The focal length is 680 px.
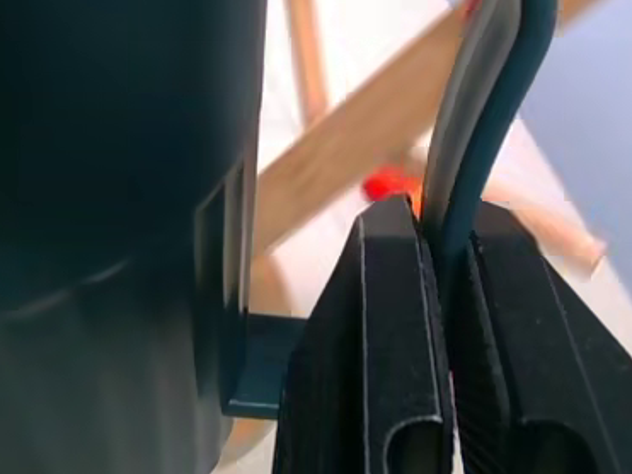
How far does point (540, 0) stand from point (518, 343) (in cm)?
3.3

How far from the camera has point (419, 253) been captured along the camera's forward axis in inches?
3.00

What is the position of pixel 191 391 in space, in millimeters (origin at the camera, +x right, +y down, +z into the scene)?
(-17, 21, 95)

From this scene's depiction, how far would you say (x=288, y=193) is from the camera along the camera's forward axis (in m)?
0.204

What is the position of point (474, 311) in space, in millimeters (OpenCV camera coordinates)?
(17, 8, 71)

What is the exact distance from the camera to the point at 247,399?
0.100 metres

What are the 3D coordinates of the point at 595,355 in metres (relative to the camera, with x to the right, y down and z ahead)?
(0.027, 0.012, 0.066)

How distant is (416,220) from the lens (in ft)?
0.275

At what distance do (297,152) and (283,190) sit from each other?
0.51 inches

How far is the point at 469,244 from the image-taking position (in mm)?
78

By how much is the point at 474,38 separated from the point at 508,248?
0.079ft

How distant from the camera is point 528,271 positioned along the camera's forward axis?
0.073m

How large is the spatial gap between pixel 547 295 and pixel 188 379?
0.049 meters

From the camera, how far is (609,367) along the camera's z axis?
0.065m

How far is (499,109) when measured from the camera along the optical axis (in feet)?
0.223

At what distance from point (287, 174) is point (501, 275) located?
134mm

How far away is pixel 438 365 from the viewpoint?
0.064 meters
